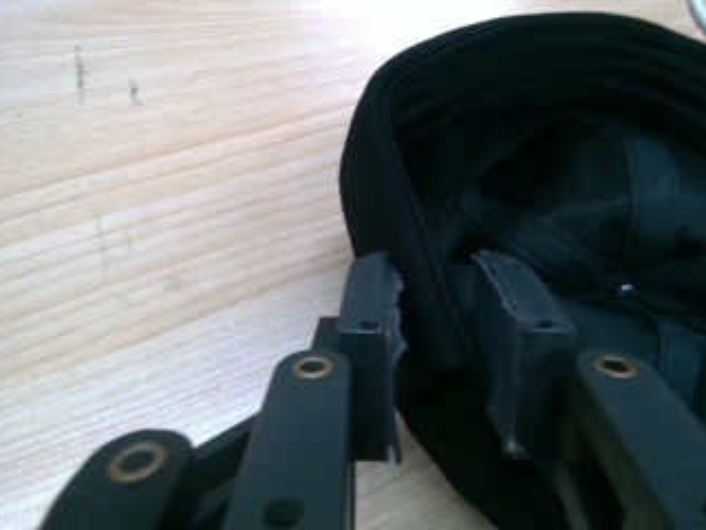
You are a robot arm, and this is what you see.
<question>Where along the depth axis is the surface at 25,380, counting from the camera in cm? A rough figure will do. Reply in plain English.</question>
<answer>From where the picture was taken, the surface at 25,380 is about 15 centimeters away.</answer>
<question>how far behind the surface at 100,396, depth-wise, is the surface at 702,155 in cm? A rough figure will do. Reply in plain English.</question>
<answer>The front-to-back separation from the surface at 100,396 back to the surface at 702,155 is 3 centimeters.</answer>
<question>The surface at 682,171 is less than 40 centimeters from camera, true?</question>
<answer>yes</answer>
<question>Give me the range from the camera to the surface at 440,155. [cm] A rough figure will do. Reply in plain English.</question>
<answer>Seen from the camera, the surface at 440,155 lies at a depth of 17 centimeters.</answer>
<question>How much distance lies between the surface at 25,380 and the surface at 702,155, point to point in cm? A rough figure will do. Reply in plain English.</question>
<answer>A string stretched from the surface at 25,380 to the surface at 702,155 would measure 25 centimeters.</answer>
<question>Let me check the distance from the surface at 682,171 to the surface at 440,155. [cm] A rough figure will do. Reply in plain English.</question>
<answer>In the real scene, the surface at 682,171 and the surface at 440,155 are separated by 9 centimeters, point to point.</answer>
